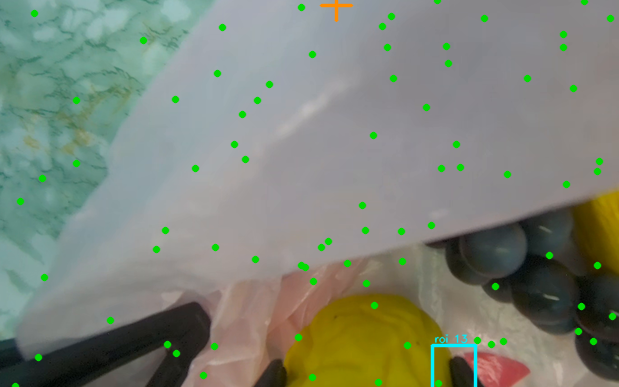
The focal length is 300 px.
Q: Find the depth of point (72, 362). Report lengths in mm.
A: 102 mm.
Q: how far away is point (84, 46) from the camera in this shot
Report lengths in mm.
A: 197 mm.
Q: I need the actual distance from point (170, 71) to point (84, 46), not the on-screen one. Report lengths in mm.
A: 66 mm.
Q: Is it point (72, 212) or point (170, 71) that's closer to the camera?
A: Point (170, 71).
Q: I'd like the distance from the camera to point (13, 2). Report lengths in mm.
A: 219 mm.
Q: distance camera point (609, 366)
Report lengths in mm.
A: 76 mm.
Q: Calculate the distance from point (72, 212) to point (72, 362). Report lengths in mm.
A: 124 mm.
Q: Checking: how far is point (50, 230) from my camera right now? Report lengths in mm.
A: 208 mm.
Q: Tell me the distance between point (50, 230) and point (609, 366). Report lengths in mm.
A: 276 mm.
